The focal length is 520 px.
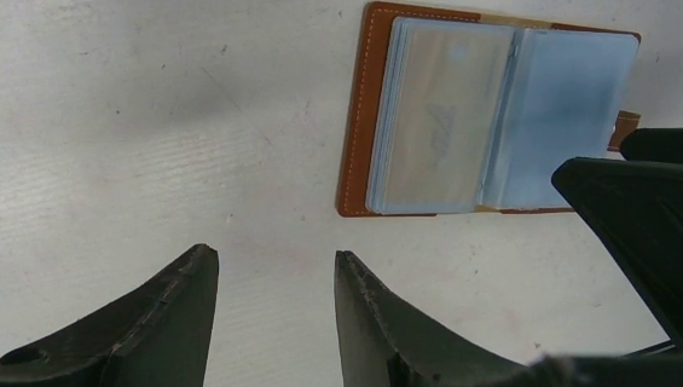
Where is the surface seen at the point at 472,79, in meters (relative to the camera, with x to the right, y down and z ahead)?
(0.062, -0.055, 0.258)

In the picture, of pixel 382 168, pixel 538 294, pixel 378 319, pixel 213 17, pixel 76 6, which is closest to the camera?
pixel 378 319

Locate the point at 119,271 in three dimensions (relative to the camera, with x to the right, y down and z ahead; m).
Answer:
(-0.107, 0.037, 0.241)

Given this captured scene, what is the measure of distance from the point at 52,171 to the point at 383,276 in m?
0.18

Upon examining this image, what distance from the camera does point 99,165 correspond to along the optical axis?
22.0 centimetres

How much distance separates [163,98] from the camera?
220 mm

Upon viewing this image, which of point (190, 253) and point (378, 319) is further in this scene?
point (190, 253)

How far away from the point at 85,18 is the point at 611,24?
0.26 m

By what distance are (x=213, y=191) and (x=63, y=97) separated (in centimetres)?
7.7

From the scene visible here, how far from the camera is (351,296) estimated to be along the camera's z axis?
108 mm

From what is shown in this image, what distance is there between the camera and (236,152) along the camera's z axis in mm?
241

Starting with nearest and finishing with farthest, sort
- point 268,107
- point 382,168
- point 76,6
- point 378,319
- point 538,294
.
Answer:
point 378,319
point 76,6
point 268,107
point 382,168
point 538,294

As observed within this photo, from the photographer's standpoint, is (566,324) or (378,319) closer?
(378,319)

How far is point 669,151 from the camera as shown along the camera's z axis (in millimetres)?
248

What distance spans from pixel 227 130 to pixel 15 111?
88 millimetres

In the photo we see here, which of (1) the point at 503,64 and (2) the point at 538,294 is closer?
(1) the point at 503,64

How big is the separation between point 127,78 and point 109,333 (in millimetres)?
158

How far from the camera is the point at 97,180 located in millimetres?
222

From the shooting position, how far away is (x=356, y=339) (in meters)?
0.10

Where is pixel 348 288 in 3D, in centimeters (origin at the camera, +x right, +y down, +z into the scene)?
(0.1, 2.0, 11.2)

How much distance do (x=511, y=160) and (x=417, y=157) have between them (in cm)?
5.8

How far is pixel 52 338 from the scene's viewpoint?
7.9cm

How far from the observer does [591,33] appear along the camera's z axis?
0.27m
